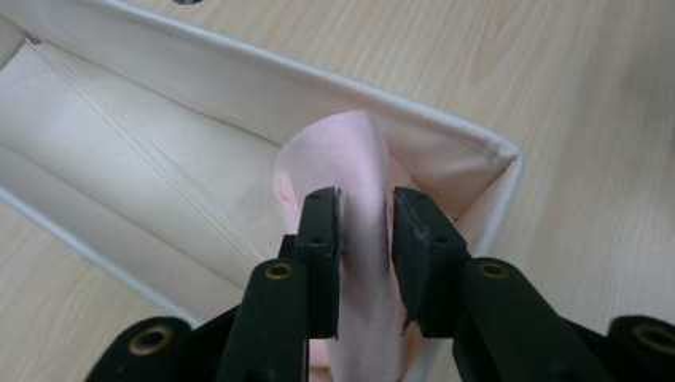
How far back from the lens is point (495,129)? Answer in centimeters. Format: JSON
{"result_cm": 22.7}
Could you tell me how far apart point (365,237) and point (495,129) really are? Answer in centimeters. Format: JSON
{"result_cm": 16.8}
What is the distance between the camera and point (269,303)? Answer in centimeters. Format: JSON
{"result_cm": 6.1}
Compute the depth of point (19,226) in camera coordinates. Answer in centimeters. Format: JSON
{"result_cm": 25.2}
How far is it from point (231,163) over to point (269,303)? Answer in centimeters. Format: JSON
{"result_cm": 18.0}
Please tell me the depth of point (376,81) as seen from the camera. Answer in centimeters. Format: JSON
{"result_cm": 25.1}
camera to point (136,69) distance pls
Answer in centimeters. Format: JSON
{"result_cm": 23.5}
